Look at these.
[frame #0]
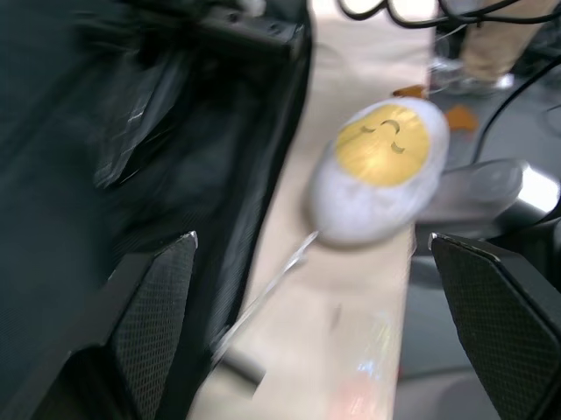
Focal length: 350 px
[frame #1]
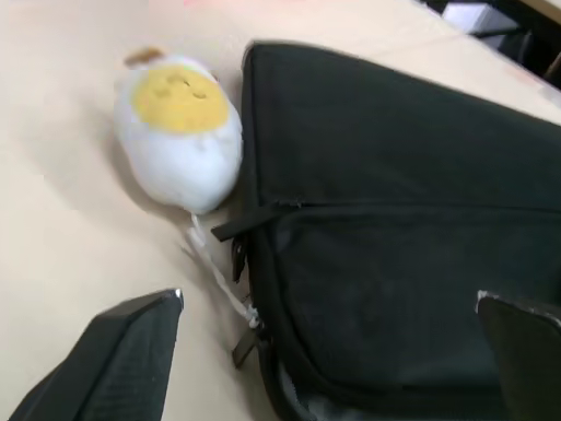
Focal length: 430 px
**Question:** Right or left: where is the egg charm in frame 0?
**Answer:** right

